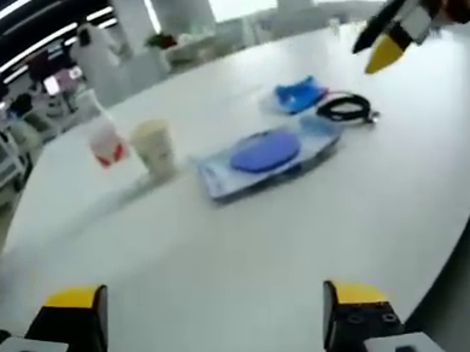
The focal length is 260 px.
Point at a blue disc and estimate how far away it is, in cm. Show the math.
Location: (262, 152)
Endpoints: (230, 162), (299, 142)
Span in the image = sqrt((299 - 230)**2 + (162 - 142)**2) = 72 px
Physical span ~ 10.6 cm
Depth = focal length * physical span / span in the image = 260 * 10.6 / 72 = 38.3 cm
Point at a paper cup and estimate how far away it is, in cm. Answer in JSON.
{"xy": [150, 139], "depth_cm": 37.0}
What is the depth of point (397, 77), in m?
0.472
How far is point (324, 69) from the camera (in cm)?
63.8
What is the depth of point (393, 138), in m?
0.308
